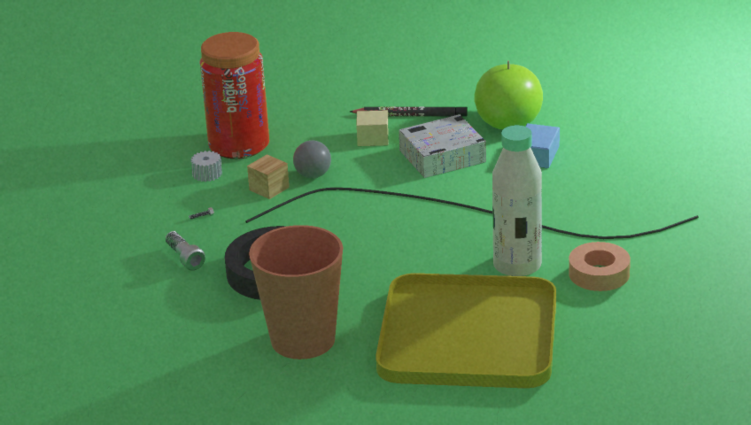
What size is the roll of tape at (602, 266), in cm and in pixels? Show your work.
Physical size: about 6.1 cm
Edge pixels: (569, 266), (629, 266)
Size in the image = 629 - 569 = 60 px
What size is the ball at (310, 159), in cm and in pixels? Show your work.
Physical size: about 4.1 cm
Edge pixels: (298, 172), (324, 146)
Size in the image = sqrt((324 - 298)^2 + (172 - 146)^2) = 37 px
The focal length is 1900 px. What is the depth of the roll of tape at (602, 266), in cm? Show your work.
Depth = focal length * physical size / size in the image = 1900 * 6.1 / 60 = 193.2 cm
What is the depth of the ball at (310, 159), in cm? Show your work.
Depth = focal length * physical size / size in the image = 1900 * 4.1 / 37 = 210.5 cm
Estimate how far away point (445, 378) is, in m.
1.80
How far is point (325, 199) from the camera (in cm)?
209.9
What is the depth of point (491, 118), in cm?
218.3
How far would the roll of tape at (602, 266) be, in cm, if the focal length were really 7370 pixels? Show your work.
Depth = focal length * physical size / size in the image = 7370 * 6.1 / 60 = 749.3 cm
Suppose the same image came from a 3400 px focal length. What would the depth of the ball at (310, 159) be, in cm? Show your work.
Depth = focal length * physical size / size in the image = 3400 * 4.1 / 37 = 376.8 cm
